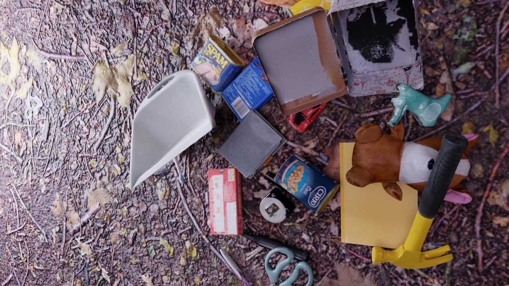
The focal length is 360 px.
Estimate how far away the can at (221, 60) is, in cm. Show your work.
Endpoints: (201, 47), (234, 78)
Real size ≈ 10.2 cm
Size in pixels = √((234 - 201)² + (78 - 47)²) = 45 px
Depth = focal length · real size / size in pixels = 360 · 10.2 / 45 = 81.6 cm
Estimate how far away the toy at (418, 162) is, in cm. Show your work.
Endpoints: (345, 175), (471, 196)
Real size ≈ 21.8 cm
Size in pixels = √((471 - 345)² + (196 - 175)²) = 128 px
Depth = focal length · real size / size in pixels = 360 · 21.8 / 128 = 61.3 cm
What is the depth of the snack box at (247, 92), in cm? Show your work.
Endpoints: (227, 104), (266, 76)
Real size ≈ 10.5 cm
Size in pixels = √((266 - 227)² + (104 - 76)²) = 48 px
Depth = focal length · real size / size in pixels = 360 · 10.5 / 48 = 78.8 cm
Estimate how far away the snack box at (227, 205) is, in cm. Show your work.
Endpoints: (224, 168), (226, 235)
Real size ≈ 15.4 cm
Size in pixels = √((226 - 224)² + (235 - 168)²) = 67 px
Depth = focal length · real size / size in pixels = 360 · 15.4 / 67 = 82.7 cm
